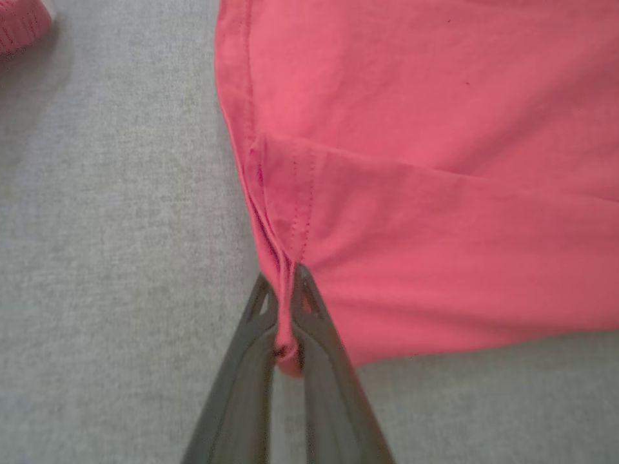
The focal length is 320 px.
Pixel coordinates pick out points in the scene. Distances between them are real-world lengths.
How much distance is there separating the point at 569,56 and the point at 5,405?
30.2 cm

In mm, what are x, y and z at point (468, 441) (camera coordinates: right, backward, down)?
(58, -113, 76)

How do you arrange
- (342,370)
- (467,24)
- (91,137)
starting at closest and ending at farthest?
(342,370) → (91,137) → (467,24)

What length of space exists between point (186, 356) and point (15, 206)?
9.1 centimetres

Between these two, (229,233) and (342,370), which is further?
(229,233)

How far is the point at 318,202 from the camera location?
118mm

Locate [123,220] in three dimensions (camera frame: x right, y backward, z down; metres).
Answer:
(-0.072, -0.117, -0.005)

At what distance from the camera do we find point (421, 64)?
165 millimetres

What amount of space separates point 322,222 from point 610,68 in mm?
194

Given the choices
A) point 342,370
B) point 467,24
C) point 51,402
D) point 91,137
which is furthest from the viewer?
point 467,24

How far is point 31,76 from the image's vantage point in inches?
5.39

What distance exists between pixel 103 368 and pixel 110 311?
1.9 centimetres

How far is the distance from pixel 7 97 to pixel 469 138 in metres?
0.21

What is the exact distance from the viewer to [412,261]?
0.407 feet

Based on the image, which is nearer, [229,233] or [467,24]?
[229,233]

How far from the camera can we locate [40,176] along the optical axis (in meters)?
0.12

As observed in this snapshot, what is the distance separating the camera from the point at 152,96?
14.0 centimetres

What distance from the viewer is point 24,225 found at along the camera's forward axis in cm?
11.0

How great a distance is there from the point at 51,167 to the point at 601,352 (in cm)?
23.9

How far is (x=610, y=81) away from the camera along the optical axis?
178mm

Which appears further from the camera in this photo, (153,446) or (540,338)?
(540,338)

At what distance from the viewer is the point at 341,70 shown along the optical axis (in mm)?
153

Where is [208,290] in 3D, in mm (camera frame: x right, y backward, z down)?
(-37, -112, 22)
